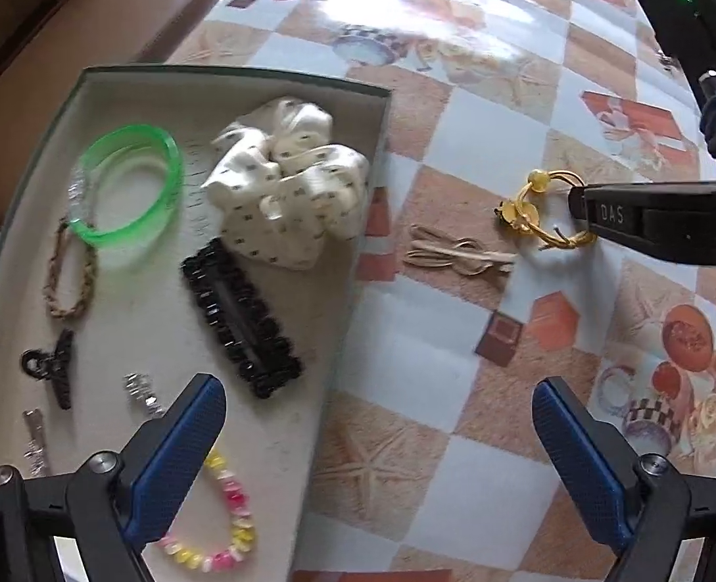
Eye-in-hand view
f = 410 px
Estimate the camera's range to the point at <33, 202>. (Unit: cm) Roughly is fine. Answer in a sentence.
It's 19 centimetres away.
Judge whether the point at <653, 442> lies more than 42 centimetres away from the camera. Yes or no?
No.
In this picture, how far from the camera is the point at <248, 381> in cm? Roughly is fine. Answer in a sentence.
I'd say 18 centimetres.
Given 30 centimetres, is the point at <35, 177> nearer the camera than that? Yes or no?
Yes.
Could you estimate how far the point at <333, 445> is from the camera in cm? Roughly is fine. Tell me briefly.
Maybe 18 centimetres.
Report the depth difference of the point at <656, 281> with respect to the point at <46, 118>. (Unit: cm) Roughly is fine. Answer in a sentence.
Depth difference is -17 centimetres.
